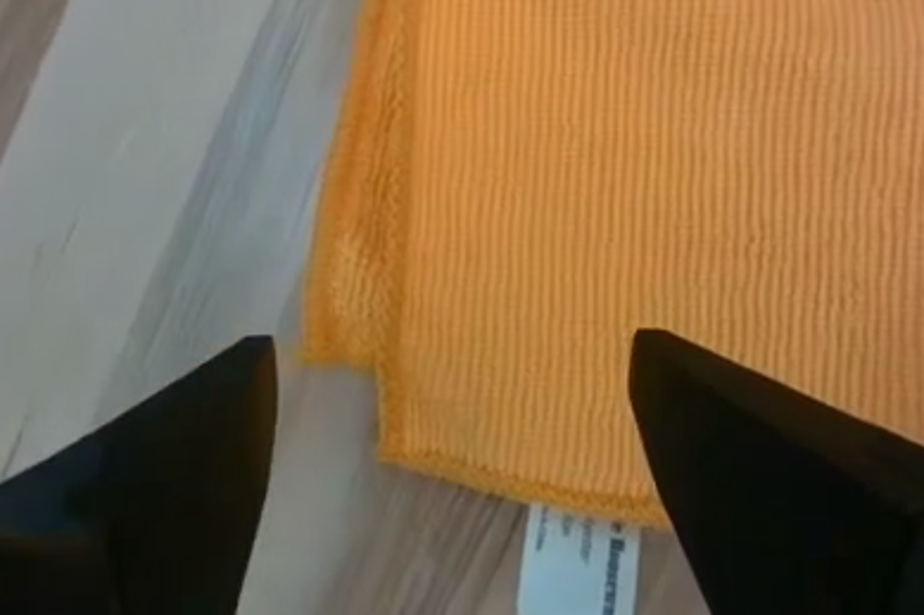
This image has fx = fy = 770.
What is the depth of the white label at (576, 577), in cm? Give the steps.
Real size ≈ 2.2 cm
Endpoints: (521, 569), (636, 587)
Size in the image = √((636 - 521)² + (587 - 569)²) = 116 px
Distance = focal length × real size / size in the image = 770 × 2.2 / 116 = 14.6 cm
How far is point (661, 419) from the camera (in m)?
0.095
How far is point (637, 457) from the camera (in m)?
0.145
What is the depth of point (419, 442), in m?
0.152
